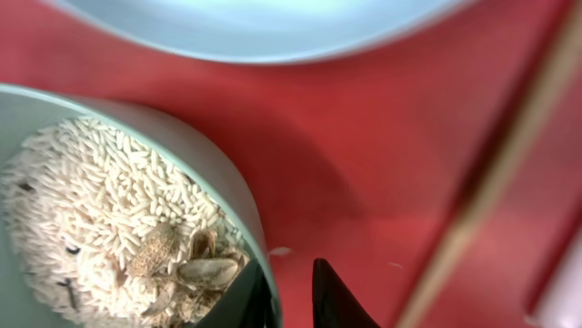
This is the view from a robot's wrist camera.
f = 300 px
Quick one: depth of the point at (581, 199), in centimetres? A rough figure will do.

Roughly 11 cm.

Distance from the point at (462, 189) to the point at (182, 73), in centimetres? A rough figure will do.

About 11 cm, straight-line.

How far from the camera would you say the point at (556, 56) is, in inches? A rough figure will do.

It's roughly 4 in from the lens.

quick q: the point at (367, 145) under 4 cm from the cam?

No.

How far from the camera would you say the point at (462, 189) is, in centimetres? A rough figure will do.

11 cm from the camera.

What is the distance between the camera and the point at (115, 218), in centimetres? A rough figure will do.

Maybe 11 cm.

